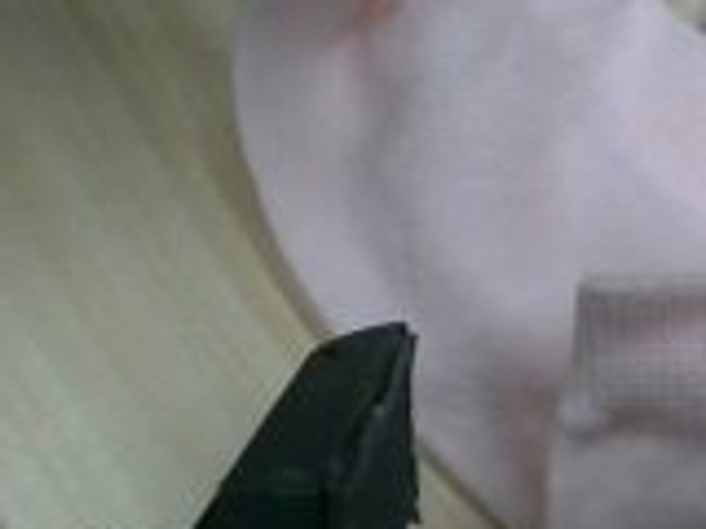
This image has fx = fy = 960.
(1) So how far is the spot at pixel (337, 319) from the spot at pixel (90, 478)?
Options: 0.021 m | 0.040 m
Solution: 0.040 m
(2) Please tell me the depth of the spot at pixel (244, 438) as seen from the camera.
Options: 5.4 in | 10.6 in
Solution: 5.4 in
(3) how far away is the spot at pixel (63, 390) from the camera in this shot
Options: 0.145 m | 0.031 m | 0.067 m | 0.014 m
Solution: 0.145 m
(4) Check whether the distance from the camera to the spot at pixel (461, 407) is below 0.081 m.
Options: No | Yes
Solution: No
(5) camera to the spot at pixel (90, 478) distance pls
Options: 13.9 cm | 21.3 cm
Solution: 13.9 cm
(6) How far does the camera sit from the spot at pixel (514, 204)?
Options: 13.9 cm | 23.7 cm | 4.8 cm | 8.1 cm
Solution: 13.9 cm
